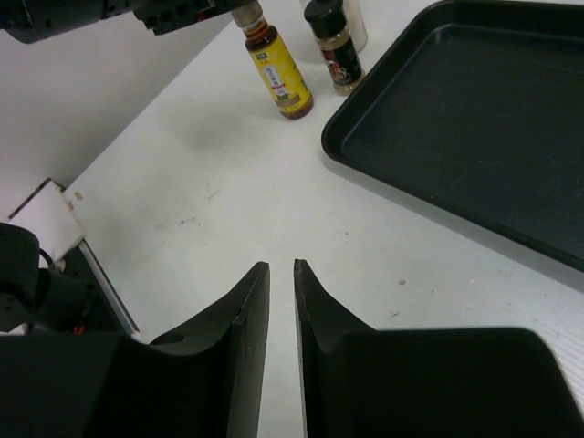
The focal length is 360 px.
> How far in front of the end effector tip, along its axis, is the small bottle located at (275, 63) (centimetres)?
29.2 cm
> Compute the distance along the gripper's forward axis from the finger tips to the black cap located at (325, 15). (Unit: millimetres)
294 mm
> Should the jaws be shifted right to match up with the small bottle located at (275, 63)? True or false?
false
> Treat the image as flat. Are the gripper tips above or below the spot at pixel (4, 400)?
above
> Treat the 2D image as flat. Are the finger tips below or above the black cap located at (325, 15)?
below
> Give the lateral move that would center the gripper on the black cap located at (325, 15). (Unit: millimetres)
38 mm to the right
